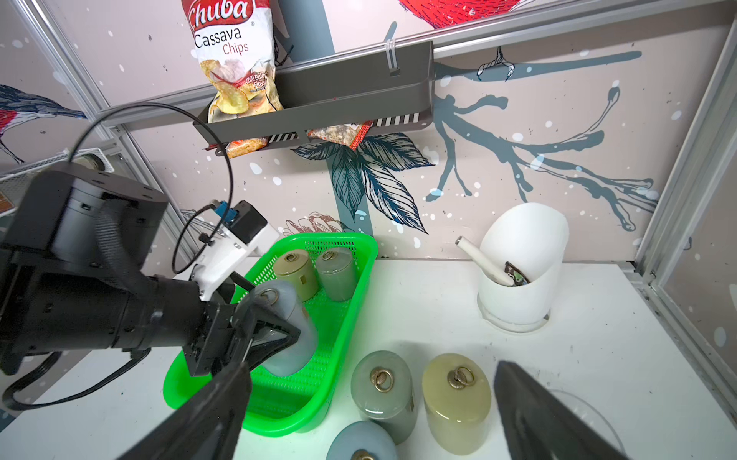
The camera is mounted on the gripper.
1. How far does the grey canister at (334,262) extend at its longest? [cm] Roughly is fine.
I'd put the grey canister at (334,262) at 11 cm.
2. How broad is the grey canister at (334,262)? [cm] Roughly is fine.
Close to 8 cm.
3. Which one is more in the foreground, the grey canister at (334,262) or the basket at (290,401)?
Closer: the basket
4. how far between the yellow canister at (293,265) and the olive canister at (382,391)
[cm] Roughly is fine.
Around 31 cm.
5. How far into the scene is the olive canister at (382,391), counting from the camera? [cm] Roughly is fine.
It's roughly 31 cm from the lens.
